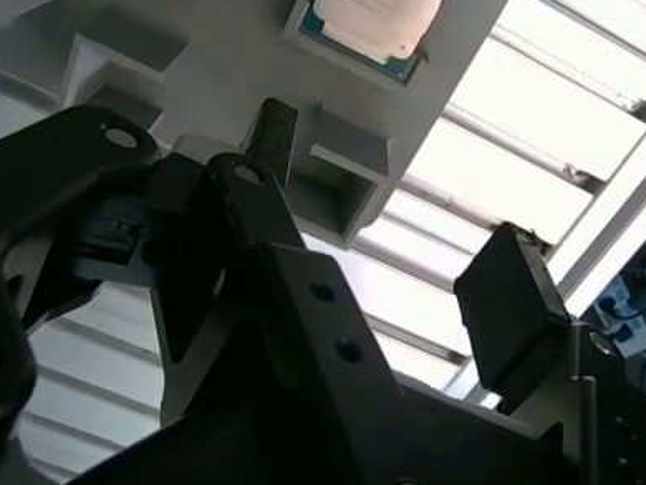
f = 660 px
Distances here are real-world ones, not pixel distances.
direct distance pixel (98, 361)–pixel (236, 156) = 290 millimetres
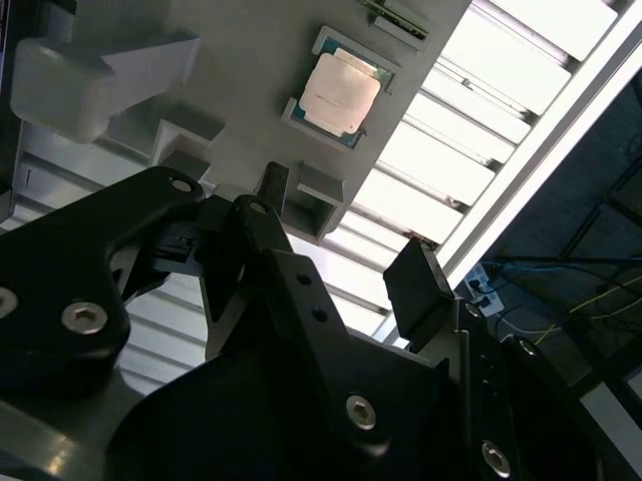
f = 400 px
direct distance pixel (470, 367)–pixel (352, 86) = 206 millimetres
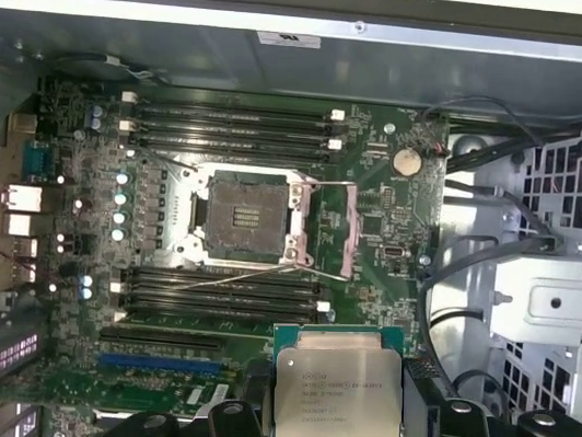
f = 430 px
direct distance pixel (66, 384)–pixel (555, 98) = 360 millimetres
